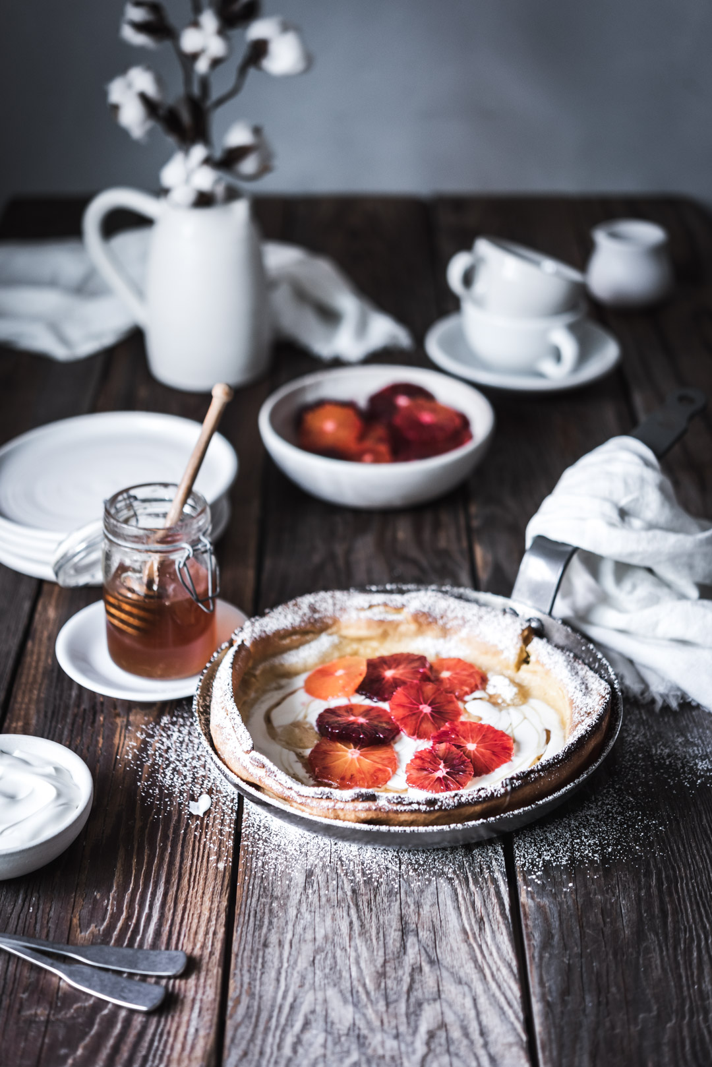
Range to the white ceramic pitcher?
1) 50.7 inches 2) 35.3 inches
1
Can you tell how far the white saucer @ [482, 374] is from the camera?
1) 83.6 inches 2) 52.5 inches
2
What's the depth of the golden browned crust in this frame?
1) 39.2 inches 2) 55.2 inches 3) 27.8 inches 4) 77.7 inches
1
